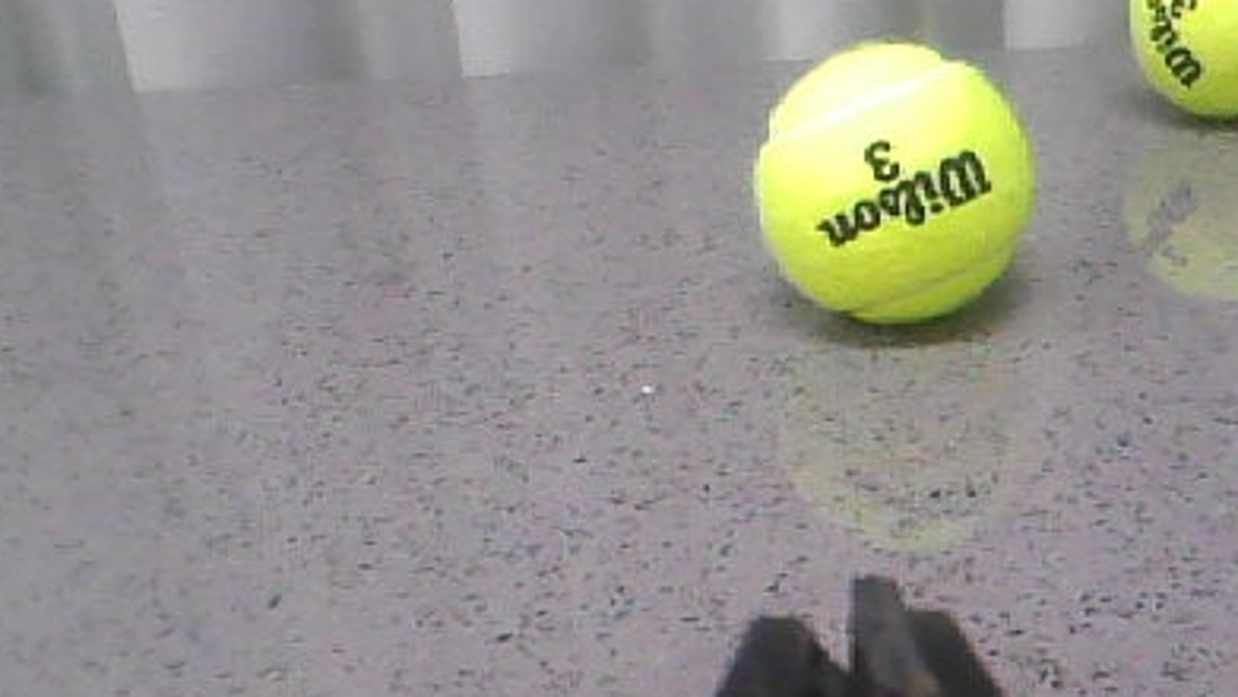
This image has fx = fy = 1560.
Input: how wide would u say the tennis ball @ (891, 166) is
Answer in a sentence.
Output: The tennis ball @ (891, 166) is approximately 6.1 cm in width.
